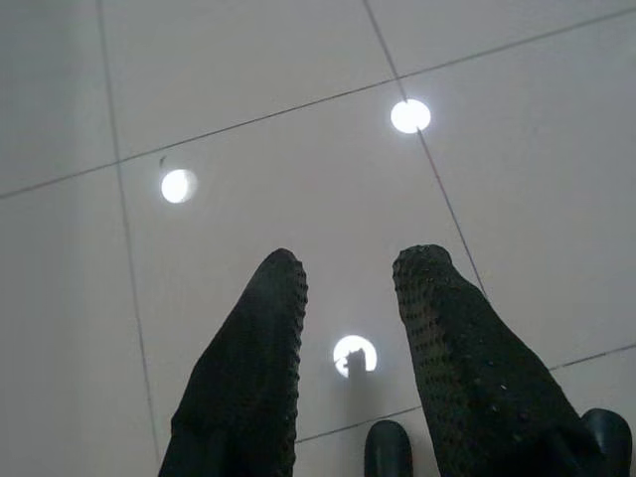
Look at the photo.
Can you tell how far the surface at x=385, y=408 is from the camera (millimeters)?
592 millimeters
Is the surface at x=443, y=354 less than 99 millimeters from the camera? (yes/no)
Yes
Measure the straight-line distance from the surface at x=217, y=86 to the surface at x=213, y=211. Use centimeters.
26.3 centimeters
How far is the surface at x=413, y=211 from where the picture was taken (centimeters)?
67.3 centimeters
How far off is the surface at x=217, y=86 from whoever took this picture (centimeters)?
79.0 centimeters
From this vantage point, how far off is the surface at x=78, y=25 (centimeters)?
86.7 centimeters
